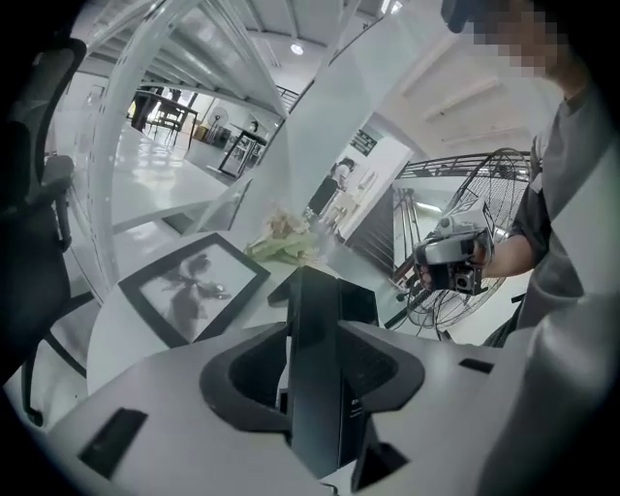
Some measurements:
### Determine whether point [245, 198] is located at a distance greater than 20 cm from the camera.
yes

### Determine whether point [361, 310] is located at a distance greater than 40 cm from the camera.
no

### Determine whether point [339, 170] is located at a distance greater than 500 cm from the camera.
no

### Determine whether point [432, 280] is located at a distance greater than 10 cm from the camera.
yes

